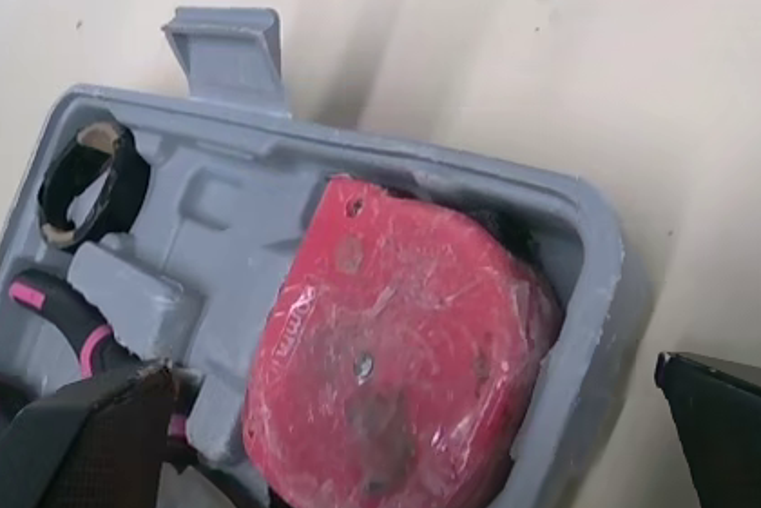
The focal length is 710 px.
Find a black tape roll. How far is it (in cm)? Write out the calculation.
Pixel: (102, 147)
Edge pixels: (64, 250), (125, 128)
Apparent size = sqrt((125 - 64)**2 + (250 - 128)**2) = 136 px
Real size ~ 4.1 cm
Depth = focal length * real size / apparent size = 710 * 4.1 / 136 = 21.4 cm
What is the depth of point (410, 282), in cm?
12.3
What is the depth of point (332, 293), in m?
0.136
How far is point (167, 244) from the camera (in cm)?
19.4
